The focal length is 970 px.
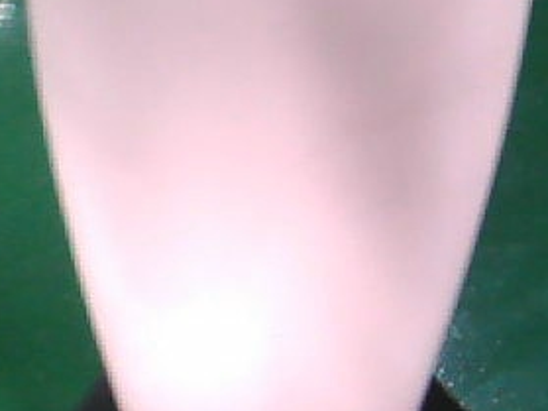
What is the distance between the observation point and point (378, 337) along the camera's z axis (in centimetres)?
8.7

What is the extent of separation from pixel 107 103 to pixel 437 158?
1.19 inches

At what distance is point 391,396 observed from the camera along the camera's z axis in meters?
0.090

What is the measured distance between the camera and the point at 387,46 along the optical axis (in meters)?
0.080

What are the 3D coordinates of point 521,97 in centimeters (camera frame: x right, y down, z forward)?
(3.8, -1.7, 15.1)

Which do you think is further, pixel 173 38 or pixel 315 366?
pixel 315 366

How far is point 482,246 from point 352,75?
0.089m

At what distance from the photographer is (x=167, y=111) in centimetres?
8.0

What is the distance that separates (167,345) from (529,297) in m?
0.094

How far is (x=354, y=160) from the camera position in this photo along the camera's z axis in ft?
0.271

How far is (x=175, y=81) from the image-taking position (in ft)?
0.258

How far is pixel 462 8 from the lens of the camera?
0.288 feet

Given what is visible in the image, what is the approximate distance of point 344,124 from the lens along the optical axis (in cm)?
8.1

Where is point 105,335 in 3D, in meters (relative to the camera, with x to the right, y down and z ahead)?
(-0.015, 0.012, 0.089)

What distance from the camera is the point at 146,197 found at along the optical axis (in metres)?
0.083

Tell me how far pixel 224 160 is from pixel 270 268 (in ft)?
0.034

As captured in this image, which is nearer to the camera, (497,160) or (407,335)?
(407,335)

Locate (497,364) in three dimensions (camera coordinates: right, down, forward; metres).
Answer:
(0.039, 0.027, 0.172)

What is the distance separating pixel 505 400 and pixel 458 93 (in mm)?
98

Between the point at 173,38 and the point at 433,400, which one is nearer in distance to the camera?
the point at 173,38

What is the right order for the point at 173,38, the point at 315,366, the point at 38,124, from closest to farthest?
the point at 173,38 → the point at 315,366 → the point at 38,124

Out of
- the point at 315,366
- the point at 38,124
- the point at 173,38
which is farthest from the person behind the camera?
the point at 38,124

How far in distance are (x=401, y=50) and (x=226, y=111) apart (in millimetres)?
16
